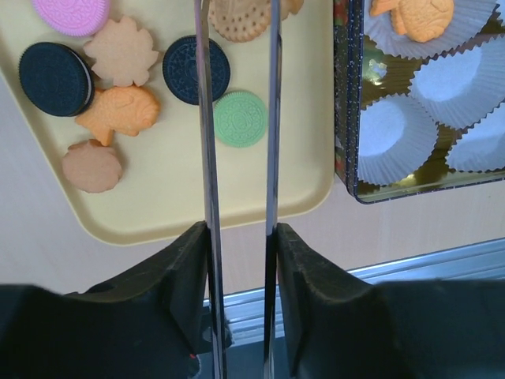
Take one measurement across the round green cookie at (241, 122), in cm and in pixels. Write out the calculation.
Actual span ~ 4.4 cm
Edge pixels: (241, 90), (241, 148)
Span in pixels = 148 - 90 = 58 px
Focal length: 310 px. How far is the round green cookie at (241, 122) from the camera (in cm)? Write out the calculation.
Distance from the camera = focal length * actual span / span in pixels = 310 * 4.4 / 58 = 23.5 cm
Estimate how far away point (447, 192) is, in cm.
30.6
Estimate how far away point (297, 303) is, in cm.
7.1
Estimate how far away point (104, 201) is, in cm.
26.4
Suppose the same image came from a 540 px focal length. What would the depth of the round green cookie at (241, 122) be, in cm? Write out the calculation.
Distance from the camera = focal length * actual span / span in pixels = 540 * 4.4 / 58 = 41.0 cm
